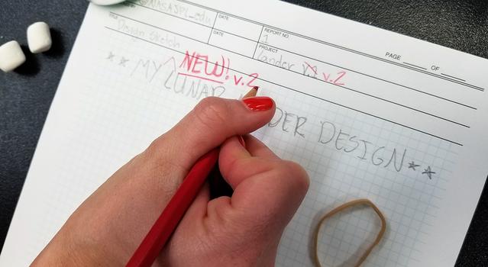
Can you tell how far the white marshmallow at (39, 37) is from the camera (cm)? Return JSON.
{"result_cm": 28.4}

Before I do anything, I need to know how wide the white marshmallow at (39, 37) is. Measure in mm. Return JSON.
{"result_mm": 11}

